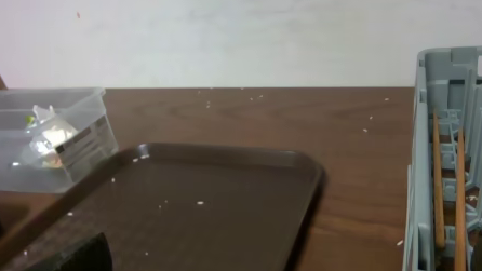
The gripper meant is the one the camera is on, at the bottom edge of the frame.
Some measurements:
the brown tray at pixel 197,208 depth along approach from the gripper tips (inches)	9.6
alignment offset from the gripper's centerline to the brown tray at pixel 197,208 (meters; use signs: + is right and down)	-0.108, 0.165
